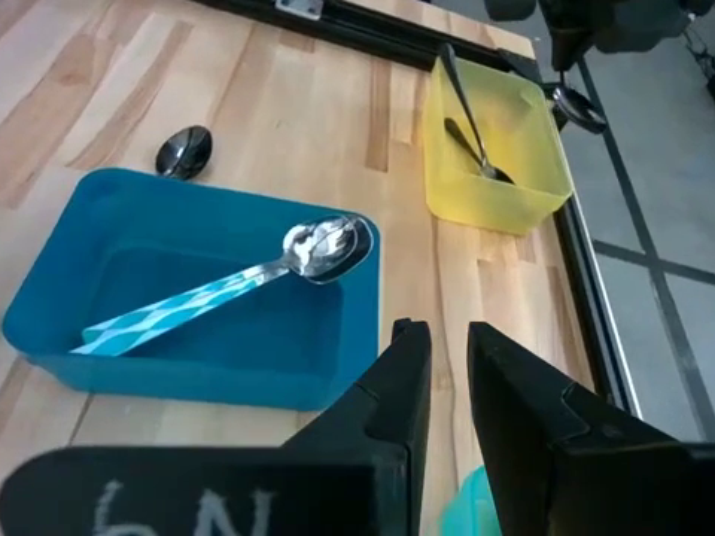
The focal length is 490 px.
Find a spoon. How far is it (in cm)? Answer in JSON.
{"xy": [328, 244], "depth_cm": 31.8}
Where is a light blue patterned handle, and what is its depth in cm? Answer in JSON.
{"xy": [133, 328], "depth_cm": 28.5}
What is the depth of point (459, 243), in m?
0.451
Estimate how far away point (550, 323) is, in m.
0.427
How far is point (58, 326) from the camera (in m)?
0.271
